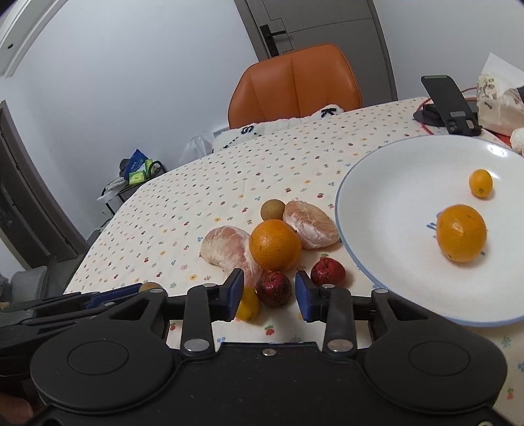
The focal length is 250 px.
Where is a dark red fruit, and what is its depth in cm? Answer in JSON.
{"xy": [273, 288], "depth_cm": 16.4}
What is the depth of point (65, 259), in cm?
230.4
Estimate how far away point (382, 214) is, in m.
0.190
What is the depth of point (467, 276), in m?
0.121
